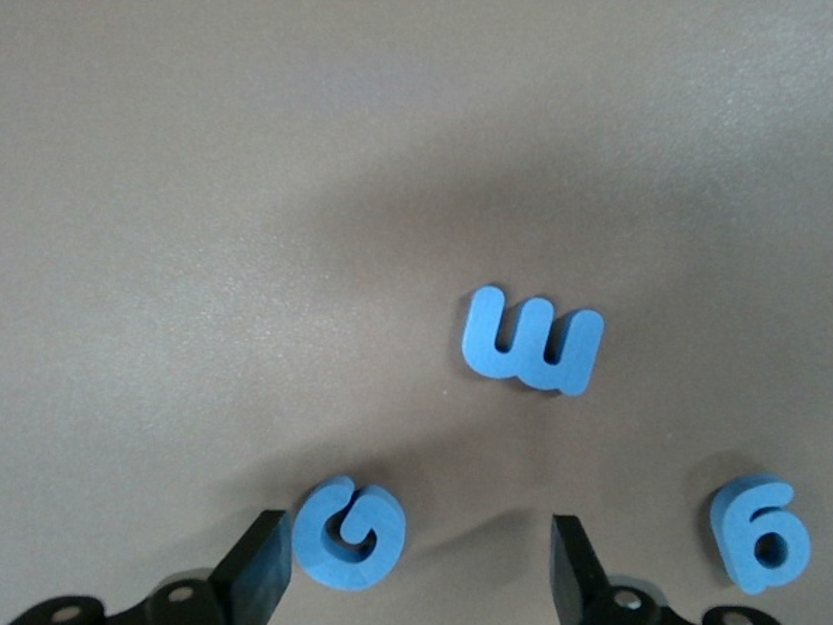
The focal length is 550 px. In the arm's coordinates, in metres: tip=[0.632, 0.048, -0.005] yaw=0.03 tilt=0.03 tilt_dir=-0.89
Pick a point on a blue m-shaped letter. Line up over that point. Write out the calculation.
Blue m-shaped letter: pixel (523, 361)
Going straight down, the gripper lands at: (419, 548)
Error right in the picture: about 0.031 m
Error up in the picture: about 0.058 m
Picture right, in the arm's axes = (cos(yaw), sin(yaw)) = (cos(0.03), sin(0.03)) = (1.000, 0.030)
Picture up, in the arm's axes = (-sin(yaw), cos(yaw)) = (-0.030, 1.000)
Move = error right * picture right + error up * picture up = 0.031 * (1.000, 0.030) + 0.058 * (-0.030, 1.000) = (0.029, 0.059) m
Target = tip + move = (0.632, 0.048) + (0.029, 0.059) = (0.661, 0.107) m
Length of the move = sqrt(0.029^2 + 0.059^2) = 0.066 m
Lined up already (within 0.02 m)? 0.066 >= 0.02, so no
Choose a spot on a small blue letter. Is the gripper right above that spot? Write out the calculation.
Small blue letter: pixel (354, 562)
Going straight down, the gripper lands at: (419, 548)
Error right in the picture: about -0.018 m
Error up in the picture: about 0.001 m
Picture right, in the arm's axes = (cos(yaw), sin(yaw)) = (cos(0.03), sin(0.03)) = (1.000, 0.030)
Picture up, in the arm's axes = (-sin(yaw), cos(yaw)) = (-0.030, 1.000)
Move = error right * picture right + error up * picture up = -0.018 * (1.000, 0.030) + 0.001 * (-0.030, 1.000) = (-0.018, 0.000) m
Target = tip + move = (0.632, 0.048) + (-0.018, 0.000) = (0.614, 0.048) m
Length of the move = sqrt((-0.018)^2 + 0.000^2) = 0.018 m
Lined up (within 0.02 m)? 0.018 < 0.02, so yes
